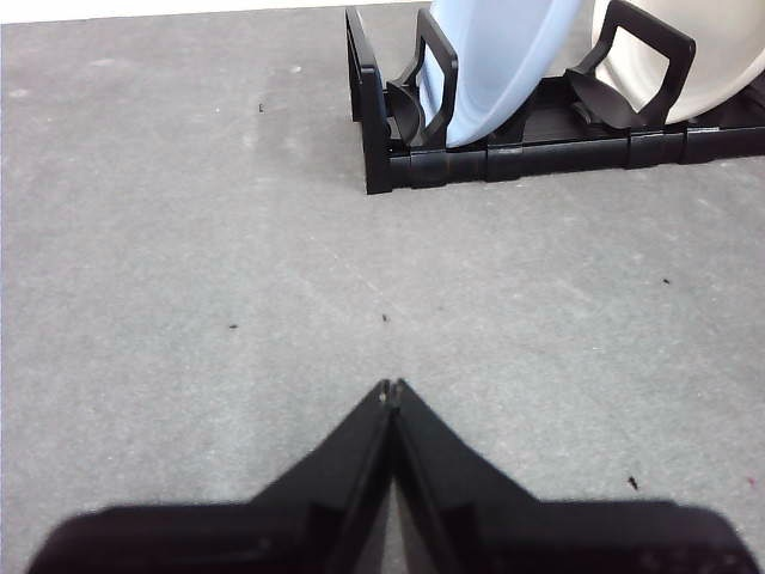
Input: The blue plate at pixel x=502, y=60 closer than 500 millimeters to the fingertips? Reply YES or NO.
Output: YES
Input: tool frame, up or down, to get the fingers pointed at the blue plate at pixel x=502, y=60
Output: Move up.
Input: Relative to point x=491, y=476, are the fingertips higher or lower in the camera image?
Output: In the camera image, the fingertips appear higher than point x=491, y=476.
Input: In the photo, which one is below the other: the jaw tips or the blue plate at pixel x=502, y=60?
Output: In the photo, the jaw tips are below the blue plate at pixel x=502, y=60.
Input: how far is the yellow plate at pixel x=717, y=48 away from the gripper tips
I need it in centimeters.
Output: 36.0 centimeters away.
